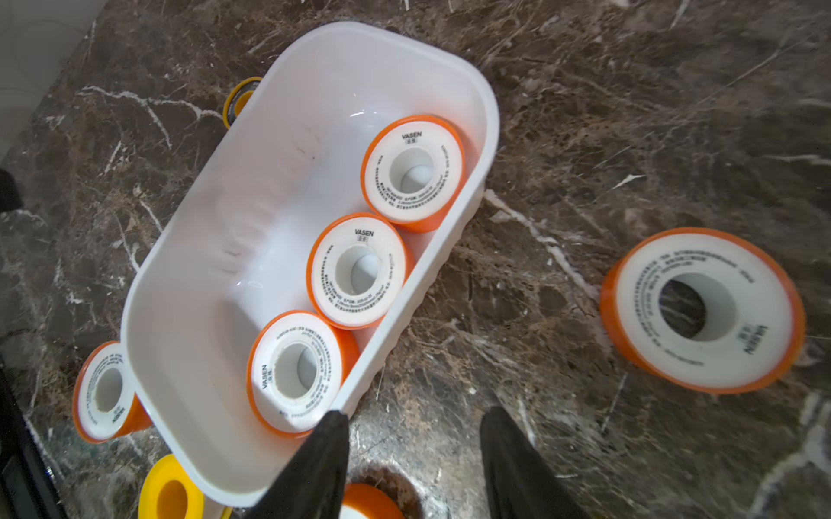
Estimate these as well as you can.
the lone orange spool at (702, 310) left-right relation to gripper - right
